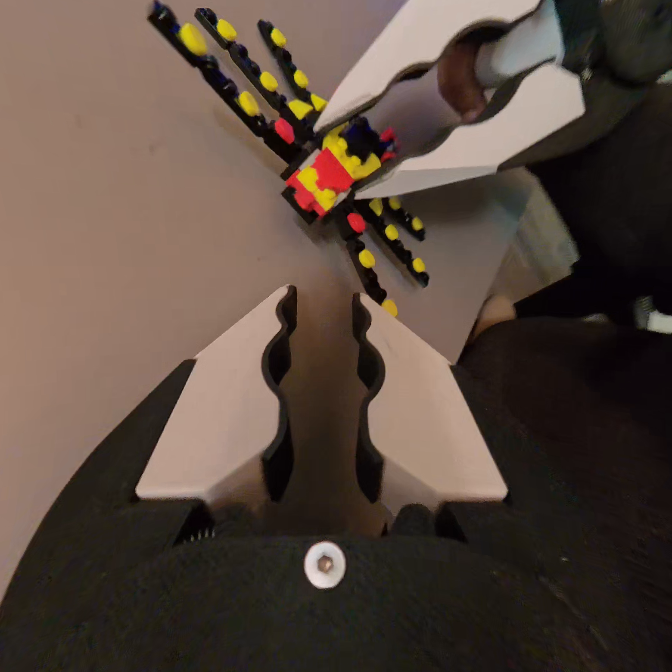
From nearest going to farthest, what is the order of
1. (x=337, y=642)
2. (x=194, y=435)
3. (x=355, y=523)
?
(x=337, y=642)
(x=194, y=435)
(x=355, y=523)

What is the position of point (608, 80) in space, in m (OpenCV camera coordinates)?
(0.111, -0.104, 0.141)

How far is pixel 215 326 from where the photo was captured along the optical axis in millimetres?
137

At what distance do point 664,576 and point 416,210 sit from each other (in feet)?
0.722

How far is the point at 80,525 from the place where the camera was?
59mm

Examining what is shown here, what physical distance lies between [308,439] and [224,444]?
0.086m

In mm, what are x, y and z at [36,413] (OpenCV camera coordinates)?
(-87, 22, 100)

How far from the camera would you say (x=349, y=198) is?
15.0 cm

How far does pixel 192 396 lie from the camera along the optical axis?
0.084 meters

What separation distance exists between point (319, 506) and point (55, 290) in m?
0.128

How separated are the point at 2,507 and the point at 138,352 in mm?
52

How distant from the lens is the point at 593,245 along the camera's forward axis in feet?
0.985

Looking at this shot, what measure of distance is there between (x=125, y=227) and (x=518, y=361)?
239 millimetres

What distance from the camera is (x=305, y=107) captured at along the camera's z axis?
147mm

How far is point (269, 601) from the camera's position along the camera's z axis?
47 mm

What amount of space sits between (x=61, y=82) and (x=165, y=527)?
151 mm

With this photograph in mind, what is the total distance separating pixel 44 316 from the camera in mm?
104

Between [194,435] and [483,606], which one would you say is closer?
[483,606]

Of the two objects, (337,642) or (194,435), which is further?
(194,435)

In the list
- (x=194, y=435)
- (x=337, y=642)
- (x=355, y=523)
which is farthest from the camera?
(x=355, y=523)

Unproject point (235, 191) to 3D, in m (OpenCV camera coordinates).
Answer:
(-0.045, -0.065, 0.153)

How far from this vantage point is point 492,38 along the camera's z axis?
0.141m

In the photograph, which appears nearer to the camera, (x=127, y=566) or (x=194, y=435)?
(x=127, y=566)
